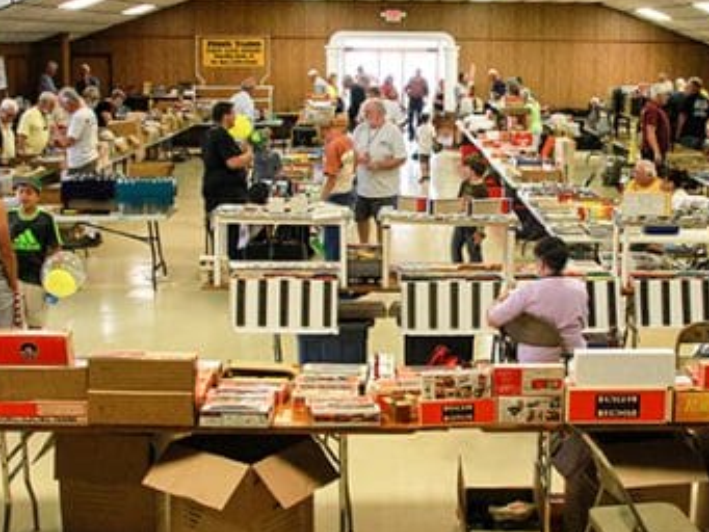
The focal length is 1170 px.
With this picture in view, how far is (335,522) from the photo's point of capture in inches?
221

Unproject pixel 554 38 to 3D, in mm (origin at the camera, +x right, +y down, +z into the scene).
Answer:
(4390, -5006, 25376)

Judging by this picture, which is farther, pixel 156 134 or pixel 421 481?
pixel 156 134

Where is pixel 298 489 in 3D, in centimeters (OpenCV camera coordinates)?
(-23, 92, 482)

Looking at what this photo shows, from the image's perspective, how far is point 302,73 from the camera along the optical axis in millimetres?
25705

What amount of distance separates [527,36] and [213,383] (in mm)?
21489

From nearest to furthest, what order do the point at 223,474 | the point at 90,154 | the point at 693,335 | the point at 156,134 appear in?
the point at 223,474 → the point at 693,335 → the point at 90,154 → the point at 156,134

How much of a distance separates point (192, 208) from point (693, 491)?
34.4 ft

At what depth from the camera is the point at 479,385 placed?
5052 mm

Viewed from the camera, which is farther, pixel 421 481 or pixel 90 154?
pixel 90 154

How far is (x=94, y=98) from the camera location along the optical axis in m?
16.2

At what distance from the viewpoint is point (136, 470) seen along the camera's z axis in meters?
5.19

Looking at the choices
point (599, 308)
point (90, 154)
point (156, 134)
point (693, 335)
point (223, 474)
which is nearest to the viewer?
point (223, 474)

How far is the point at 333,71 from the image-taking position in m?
25.7

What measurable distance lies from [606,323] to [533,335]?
4.65 feet

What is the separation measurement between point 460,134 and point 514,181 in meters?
8.25

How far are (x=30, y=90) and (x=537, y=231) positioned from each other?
47.6 ft

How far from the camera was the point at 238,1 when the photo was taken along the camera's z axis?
2538 cm

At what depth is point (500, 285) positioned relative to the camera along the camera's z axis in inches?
273

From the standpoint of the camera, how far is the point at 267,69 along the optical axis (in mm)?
25615

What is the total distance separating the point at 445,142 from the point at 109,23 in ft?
26.6

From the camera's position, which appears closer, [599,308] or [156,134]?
[599,308]

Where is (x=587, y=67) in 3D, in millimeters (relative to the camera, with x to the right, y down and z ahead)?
(5145, -4387, 25454)
